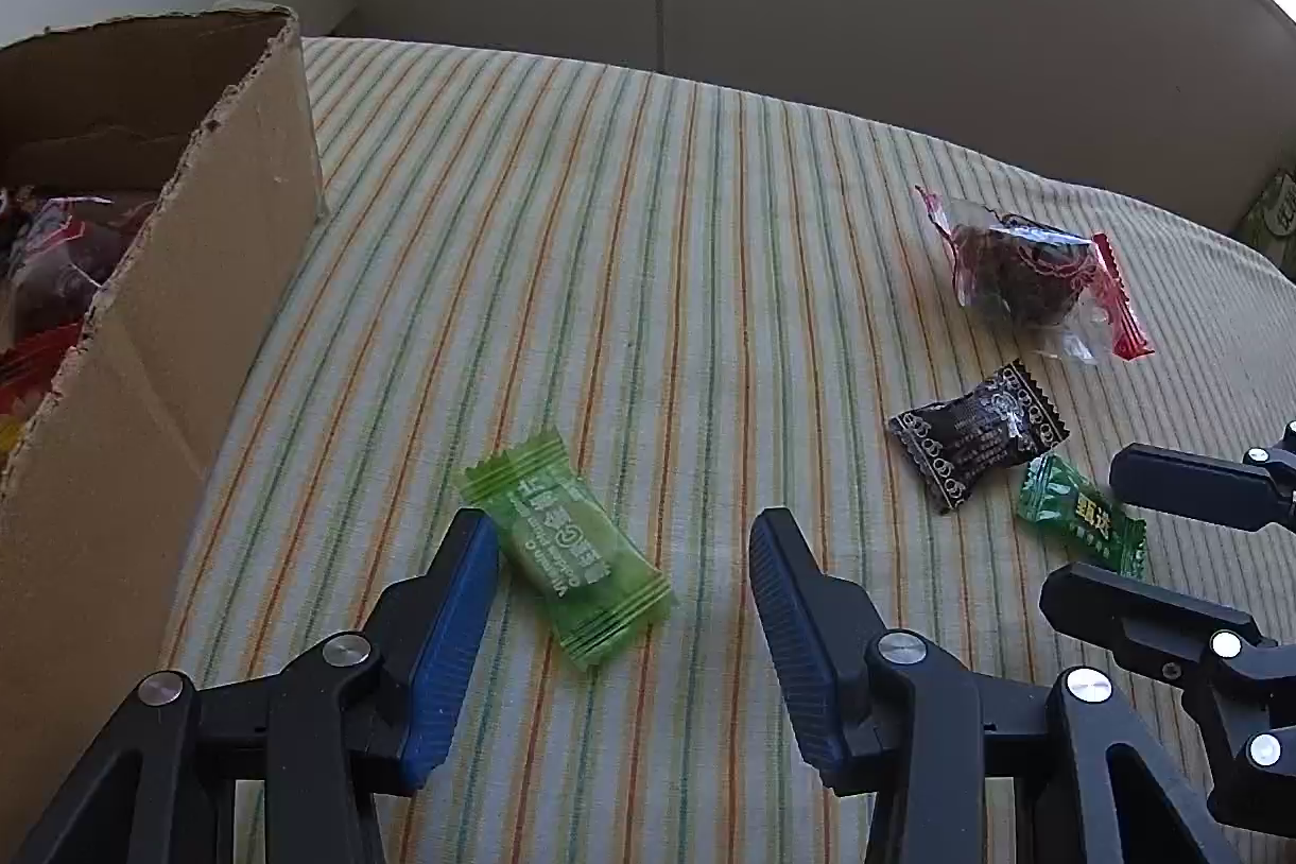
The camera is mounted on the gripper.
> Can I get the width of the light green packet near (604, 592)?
2.0 centimeters
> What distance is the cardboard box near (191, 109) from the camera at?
15.4 centimeters
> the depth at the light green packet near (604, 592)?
12.1 centimeters
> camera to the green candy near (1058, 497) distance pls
14.3 centimeters
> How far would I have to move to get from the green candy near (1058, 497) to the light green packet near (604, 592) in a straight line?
12.2 centimeters
